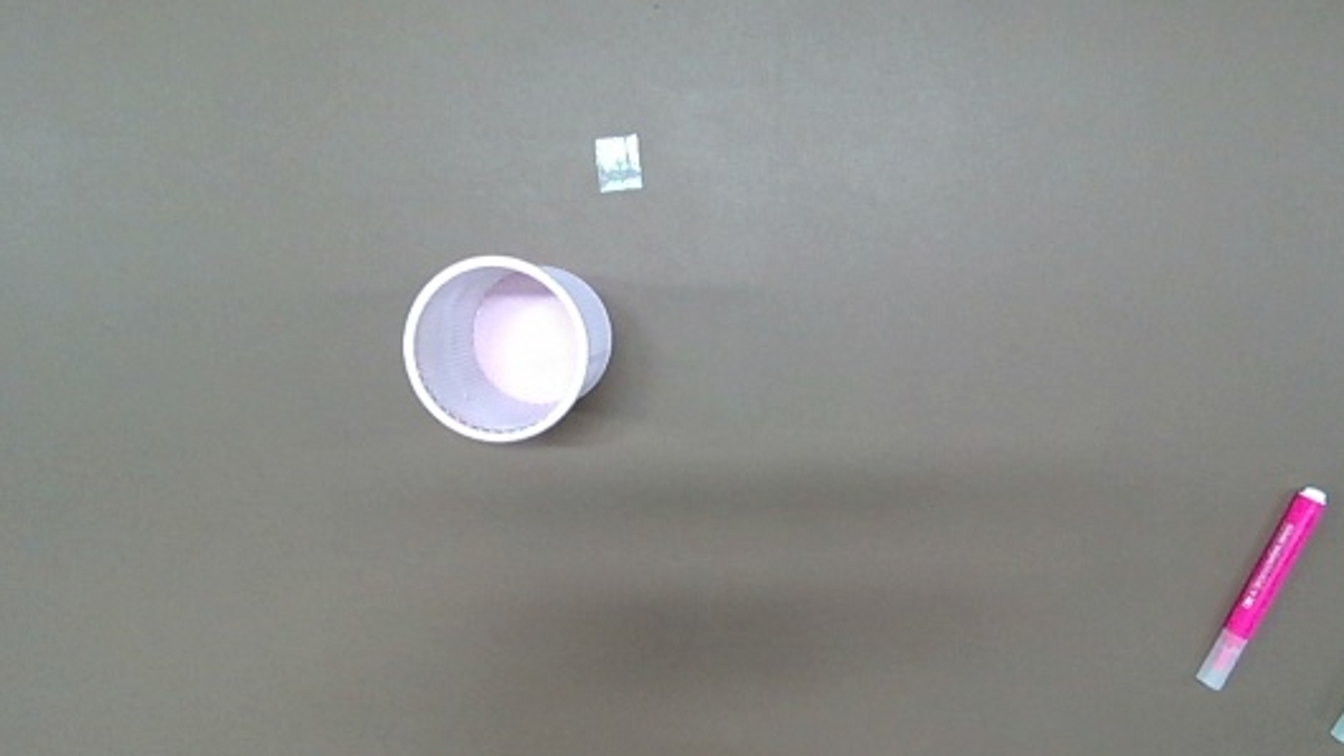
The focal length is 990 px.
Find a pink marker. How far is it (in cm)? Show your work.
Position in the image: (1304, 508)
Edge pixels: (1207, 685), (1316, 491)
Span in pixels = sqrt((1316 - 1207)**2 + (685 - 491)**2) = 223 px
True span ~ 13.2 cm
Distance = focal length * true span / span in pixels = 990 * 13.2 / 223 = 58.6 cm
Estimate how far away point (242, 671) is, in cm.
60.9
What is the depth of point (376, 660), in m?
0.606
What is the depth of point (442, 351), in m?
0.513
